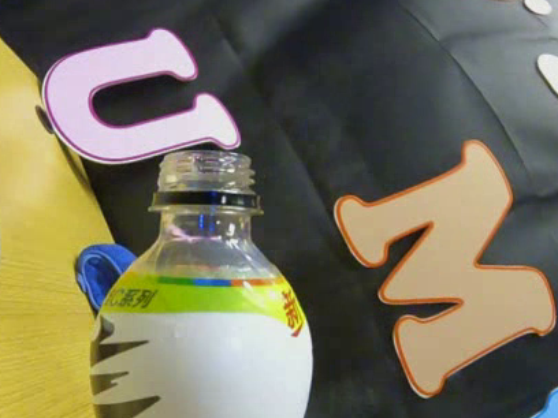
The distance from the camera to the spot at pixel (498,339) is 644 mm.
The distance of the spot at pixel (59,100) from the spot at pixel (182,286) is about 710 mm.
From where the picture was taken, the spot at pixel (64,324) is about 357 mm away.
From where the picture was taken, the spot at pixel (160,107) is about 722 mm away.
